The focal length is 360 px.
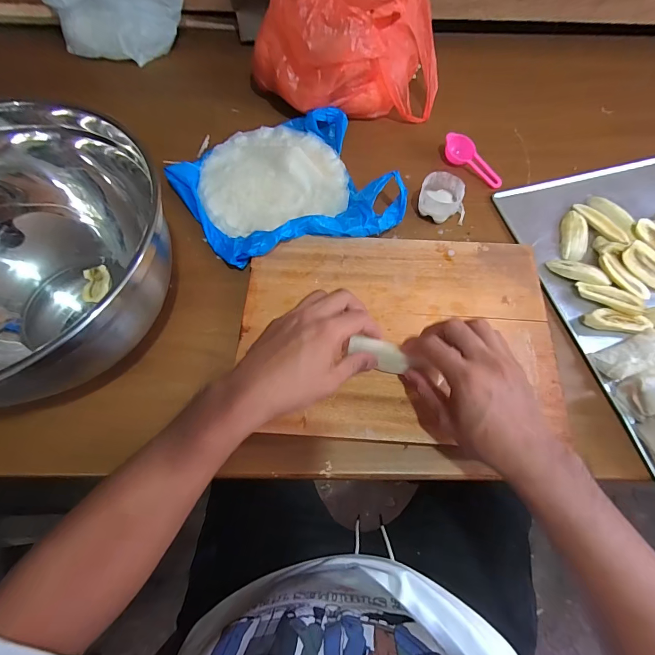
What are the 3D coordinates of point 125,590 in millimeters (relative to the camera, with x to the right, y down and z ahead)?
(-160, 207, 289)

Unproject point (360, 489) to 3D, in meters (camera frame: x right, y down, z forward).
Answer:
(0.096, 0.469, 1.052)

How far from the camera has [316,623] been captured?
1.069ft

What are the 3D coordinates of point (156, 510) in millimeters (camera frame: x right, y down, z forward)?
(-134, 143, 285)

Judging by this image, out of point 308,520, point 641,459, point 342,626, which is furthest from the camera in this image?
point 308,520

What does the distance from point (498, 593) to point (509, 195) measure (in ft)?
1.752

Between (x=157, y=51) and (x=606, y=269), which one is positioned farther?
(x=157, y=51)

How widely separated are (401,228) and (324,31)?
0.879 ft

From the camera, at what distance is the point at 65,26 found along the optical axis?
0.644 metres

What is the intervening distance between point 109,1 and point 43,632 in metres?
0.864

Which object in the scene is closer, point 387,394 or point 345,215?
point 387,394

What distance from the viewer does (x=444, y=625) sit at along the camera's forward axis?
15.87 inches

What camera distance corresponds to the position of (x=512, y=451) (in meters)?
0.283

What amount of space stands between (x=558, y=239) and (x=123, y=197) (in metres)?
0.545

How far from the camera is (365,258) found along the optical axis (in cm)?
45.4

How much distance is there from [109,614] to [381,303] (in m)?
0.372

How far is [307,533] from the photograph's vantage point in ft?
1.718

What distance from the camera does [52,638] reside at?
0.258 metres

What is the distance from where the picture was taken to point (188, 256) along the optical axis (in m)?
0.478

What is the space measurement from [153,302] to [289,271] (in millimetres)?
158

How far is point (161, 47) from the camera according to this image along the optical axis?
65.7cm

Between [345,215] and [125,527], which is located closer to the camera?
[125,527]

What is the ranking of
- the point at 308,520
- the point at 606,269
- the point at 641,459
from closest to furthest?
the point at 641,459 → the point at 606,269 → the point at 308,520
